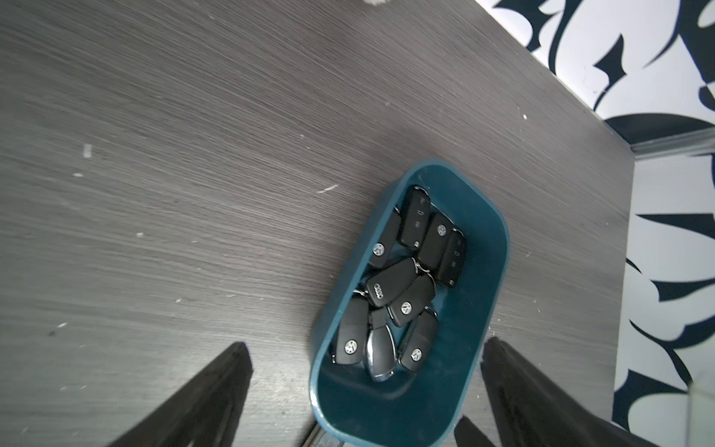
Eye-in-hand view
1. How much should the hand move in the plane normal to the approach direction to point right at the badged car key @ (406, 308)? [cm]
right: 5.0, down: 12.4
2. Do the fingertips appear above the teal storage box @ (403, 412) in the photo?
yes
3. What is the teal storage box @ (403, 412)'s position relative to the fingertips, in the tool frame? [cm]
right: 4.5, down: 21.0, forward: 8.9
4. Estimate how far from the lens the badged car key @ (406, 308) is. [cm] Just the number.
27.9
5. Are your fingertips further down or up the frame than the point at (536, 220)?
down
